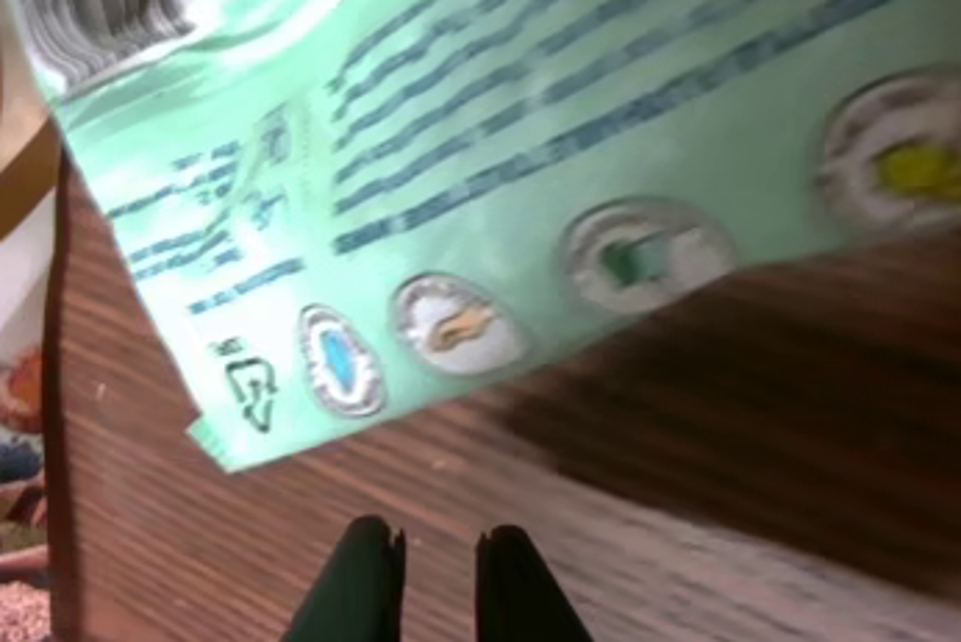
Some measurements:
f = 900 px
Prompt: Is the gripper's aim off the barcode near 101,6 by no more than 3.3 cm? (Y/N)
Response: N.

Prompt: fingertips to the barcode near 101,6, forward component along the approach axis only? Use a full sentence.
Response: Looking down the gripper's axis, the fingertips are behind the barcode near 101,6 by 2.2 cm.

